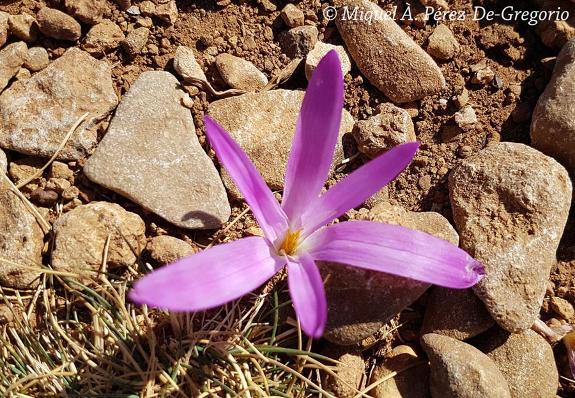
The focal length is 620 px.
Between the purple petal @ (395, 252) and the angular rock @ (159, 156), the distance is 6 cm.
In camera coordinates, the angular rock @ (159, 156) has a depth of 13 cm.
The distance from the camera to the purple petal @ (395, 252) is 11 cm.
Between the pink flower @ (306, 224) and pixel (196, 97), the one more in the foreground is the pink flower @ (306, 224).
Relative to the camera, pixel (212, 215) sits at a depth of 13 cm.
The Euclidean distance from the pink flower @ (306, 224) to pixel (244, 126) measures 3 cm.
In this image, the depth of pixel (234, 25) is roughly 15 cm.
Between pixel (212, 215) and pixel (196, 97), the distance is 3 cm.
